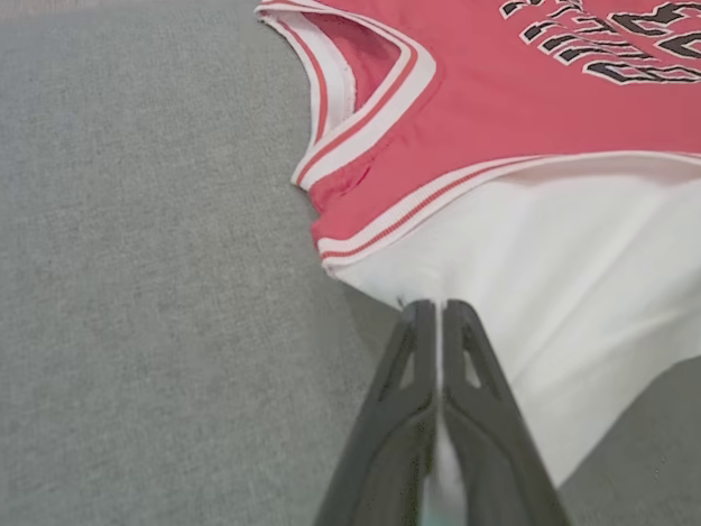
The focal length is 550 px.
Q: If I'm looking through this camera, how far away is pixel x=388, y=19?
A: 30.7 cm
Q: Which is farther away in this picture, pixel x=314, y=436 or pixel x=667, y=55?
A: pixel x=667, y=55
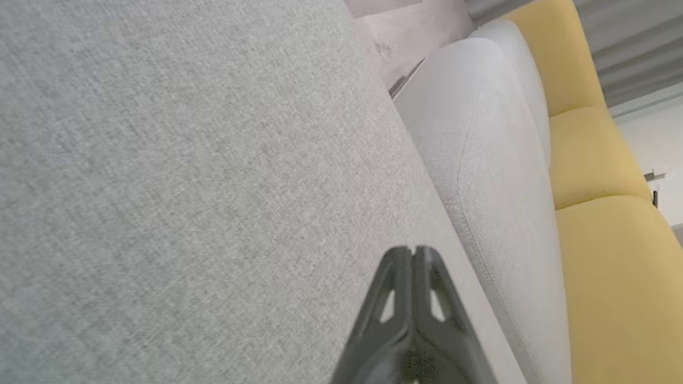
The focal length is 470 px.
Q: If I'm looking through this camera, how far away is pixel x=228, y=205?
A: 17.4 cm
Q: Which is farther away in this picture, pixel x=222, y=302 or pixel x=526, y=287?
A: pixel x=526, y=287
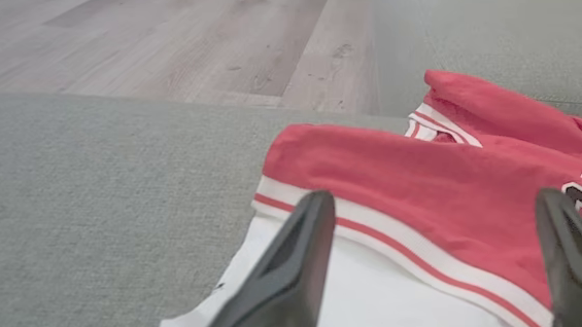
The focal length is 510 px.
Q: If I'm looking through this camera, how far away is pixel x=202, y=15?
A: 177.1 cm
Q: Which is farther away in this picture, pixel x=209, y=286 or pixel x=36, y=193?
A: pixel x=36, y=193
